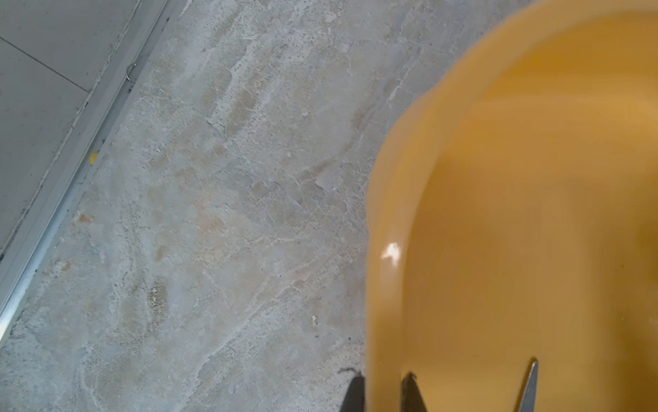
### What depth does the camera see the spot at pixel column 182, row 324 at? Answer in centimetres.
23.0

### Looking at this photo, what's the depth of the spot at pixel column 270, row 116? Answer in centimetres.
24.3

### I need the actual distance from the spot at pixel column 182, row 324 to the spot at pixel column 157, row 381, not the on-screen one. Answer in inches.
1.2

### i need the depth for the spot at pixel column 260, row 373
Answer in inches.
8.5

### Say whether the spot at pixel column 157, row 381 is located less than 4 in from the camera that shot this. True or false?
false

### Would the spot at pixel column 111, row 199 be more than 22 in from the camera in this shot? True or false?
false

